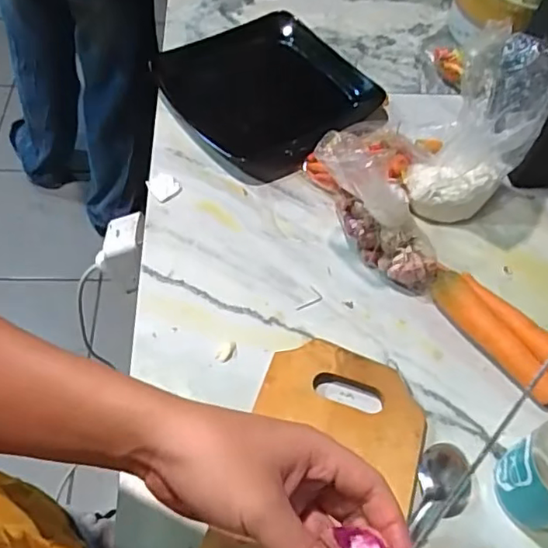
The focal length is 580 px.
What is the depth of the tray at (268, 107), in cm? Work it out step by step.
Edge pixels: (199, 139), (332, 49)
Real span ≈ 19.5 cm
Apparent span = √((332 − 199)² + (139 − 49)²) = 161 px
Depth = focal length × real span ÷ apparent span = 580 × 19.5 ÷ 161 = 70.2 cm
